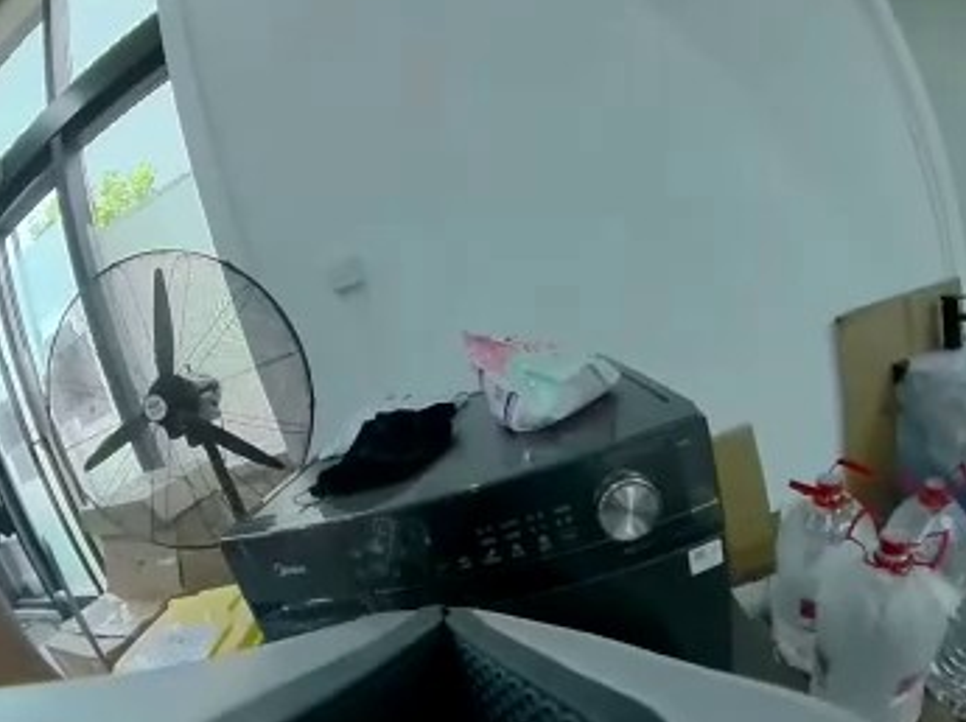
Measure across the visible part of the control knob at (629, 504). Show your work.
Actual size ≈ 6.3 cm
Endpoints: (604, 530), (652, 482)
Size in the image = √((652 - 604)² + (530 - 482)²) = 68 px
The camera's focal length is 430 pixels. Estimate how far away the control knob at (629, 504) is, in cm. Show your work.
Depth = focal length · actual size / size in the image = 430 · 6.3 / 68 = 39.8 cm
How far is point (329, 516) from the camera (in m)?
0.45
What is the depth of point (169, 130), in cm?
130.3
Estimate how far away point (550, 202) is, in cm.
99.6
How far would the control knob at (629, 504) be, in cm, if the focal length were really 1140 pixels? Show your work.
Depth = focal length · actual size / size in the image = 1140 · 6.3 / 68 = 105.6 cm
